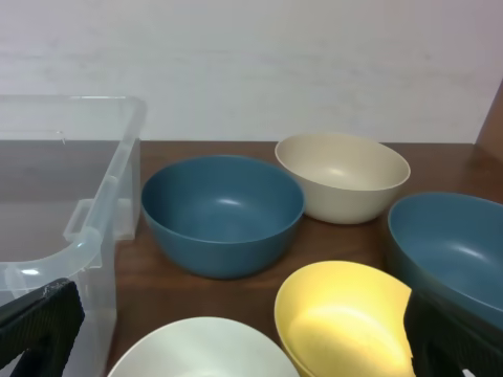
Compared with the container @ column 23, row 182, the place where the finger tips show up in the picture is lower.
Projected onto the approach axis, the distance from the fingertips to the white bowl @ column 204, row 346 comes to 97 mm.
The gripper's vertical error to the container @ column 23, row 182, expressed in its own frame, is 89 mm down.
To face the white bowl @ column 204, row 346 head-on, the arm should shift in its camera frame down.
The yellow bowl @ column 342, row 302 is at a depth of 295 mm.
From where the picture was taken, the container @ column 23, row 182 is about 397 mm away.
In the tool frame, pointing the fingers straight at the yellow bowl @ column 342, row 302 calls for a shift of 90 mm to the right and 143 mm down.
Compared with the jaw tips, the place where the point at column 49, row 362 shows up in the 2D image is lower.
